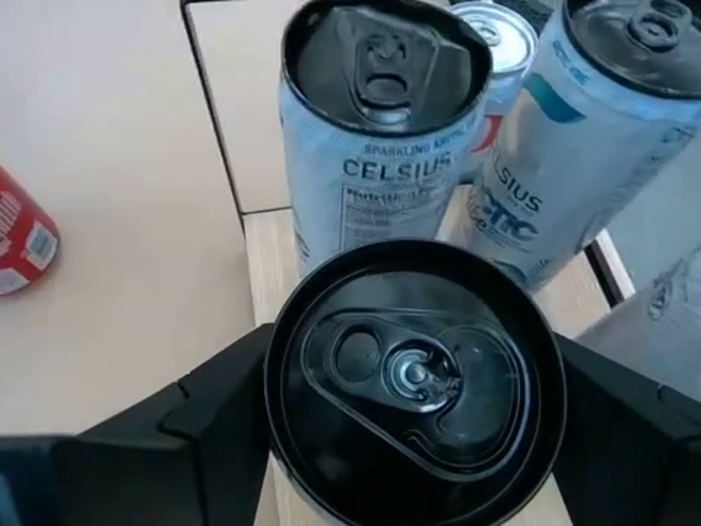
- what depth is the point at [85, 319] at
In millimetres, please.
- Approx. 292 millimetres.
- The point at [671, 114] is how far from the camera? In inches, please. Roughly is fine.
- Approx. 5 inches.
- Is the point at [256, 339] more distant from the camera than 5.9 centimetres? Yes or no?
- Yes.
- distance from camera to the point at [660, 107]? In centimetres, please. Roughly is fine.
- Approx. 12 centimetres.
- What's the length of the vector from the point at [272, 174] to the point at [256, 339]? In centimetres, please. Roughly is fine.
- Approx. 27 centimetres.
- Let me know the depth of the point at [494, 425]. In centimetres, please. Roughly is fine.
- Approx. 9 centimetres.
